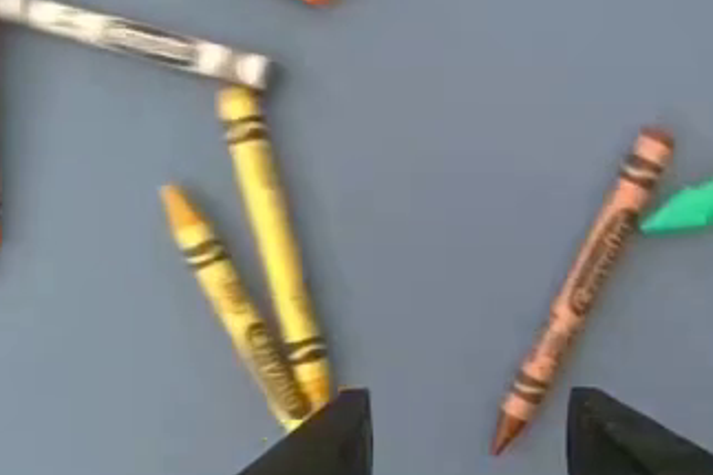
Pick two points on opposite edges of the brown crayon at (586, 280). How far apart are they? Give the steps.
Actual size ≈ 9.1 cm
Endpoints: (500, 452), (662, 131)
Size in pixels = √((662 − 500)² + (452 − 131)²) = 360 px
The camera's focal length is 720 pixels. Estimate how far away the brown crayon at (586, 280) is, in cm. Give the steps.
Distance = focal length × actual size / size in pixels = 720 × 9.1 / 360 = 18.2 cm
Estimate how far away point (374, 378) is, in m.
0.198
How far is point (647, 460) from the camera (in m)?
0.077
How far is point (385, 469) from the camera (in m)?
0.202
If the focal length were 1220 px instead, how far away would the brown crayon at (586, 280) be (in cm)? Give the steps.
Distance = focal length × actual size / size in pixels = 1220 × 9.1 / 360 = 30.8 cm
